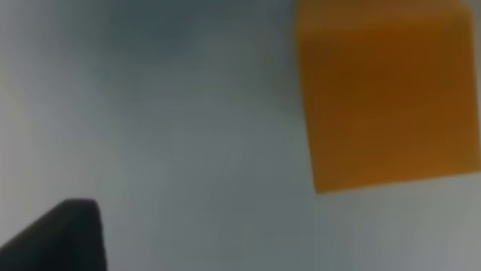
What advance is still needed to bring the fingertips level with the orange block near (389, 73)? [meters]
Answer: Looks like 0.04 meters.
